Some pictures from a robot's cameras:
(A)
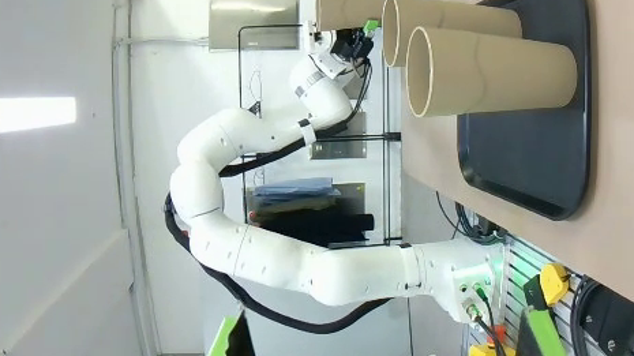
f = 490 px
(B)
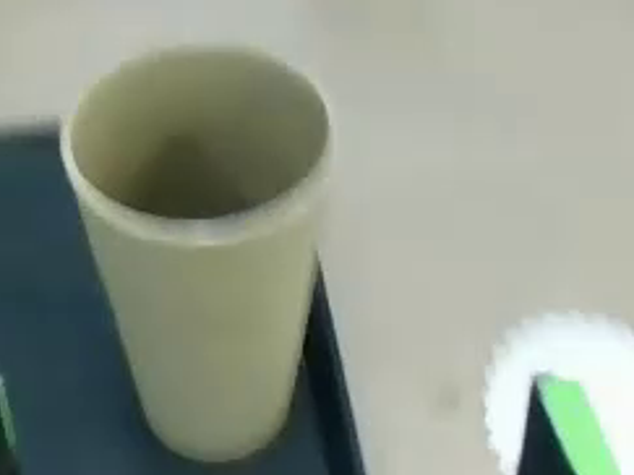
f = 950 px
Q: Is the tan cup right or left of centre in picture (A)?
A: right
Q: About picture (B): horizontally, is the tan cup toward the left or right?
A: left
